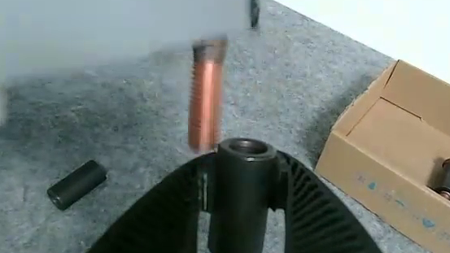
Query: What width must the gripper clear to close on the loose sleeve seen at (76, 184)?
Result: roughly 2 cm
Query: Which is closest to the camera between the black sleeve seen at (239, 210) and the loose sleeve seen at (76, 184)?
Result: the black sleeve
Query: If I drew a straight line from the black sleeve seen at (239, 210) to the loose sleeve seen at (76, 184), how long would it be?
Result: roughly 17 cm
